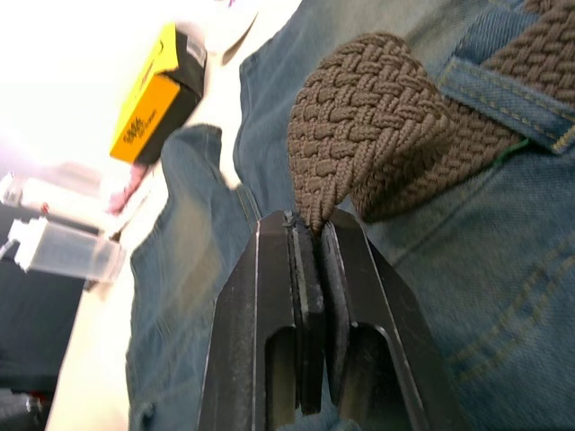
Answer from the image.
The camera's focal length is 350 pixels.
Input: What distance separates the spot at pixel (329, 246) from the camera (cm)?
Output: 7.2
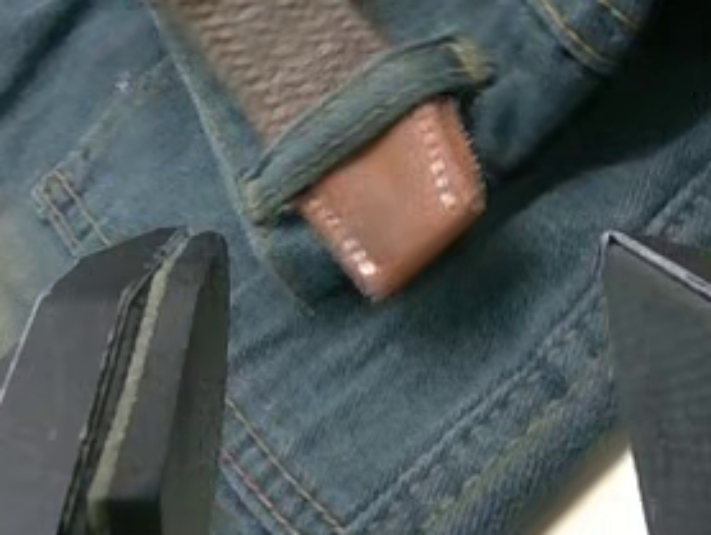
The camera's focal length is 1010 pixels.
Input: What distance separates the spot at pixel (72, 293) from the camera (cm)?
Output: 7.5
